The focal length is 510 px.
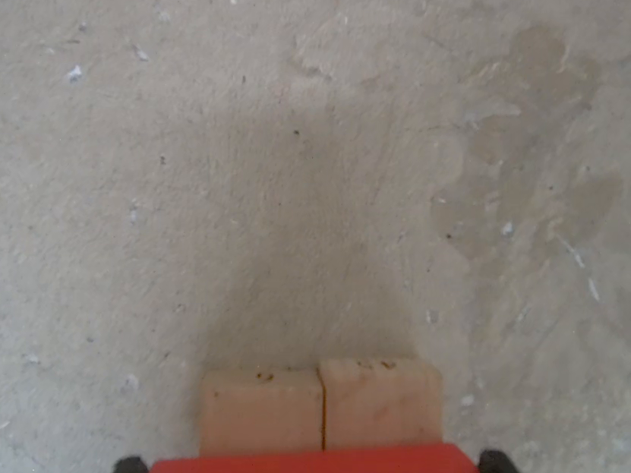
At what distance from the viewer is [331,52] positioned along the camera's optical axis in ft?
0.399

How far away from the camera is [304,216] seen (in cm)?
12.1

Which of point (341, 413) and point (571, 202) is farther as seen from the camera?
point (571, 202)

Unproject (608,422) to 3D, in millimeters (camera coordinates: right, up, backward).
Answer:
(71, -42, -130)

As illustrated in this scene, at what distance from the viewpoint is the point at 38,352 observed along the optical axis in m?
0.114

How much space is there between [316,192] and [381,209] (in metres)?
0.016

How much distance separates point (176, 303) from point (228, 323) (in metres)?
0.012

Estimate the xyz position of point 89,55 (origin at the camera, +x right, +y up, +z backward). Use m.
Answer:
(-0.052, 0.039, -0.115)

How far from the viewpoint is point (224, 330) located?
0.119 m

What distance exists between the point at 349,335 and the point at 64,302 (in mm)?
65

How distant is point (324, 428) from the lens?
0.351ft

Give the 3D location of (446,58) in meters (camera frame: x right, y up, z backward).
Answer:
(0.032, 0.041, -0.125)

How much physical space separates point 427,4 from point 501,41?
20mm

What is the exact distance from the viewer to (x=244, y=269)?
0.391 feet

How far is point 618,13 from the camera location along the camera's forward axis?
0.131 m

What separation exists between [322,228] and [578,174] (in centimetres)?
6.6

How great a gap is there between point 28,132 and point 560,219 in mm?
127

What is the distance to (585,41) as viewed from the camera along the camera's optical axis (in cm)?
13.0

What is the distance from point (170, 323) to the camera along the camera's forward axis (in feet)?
0.384
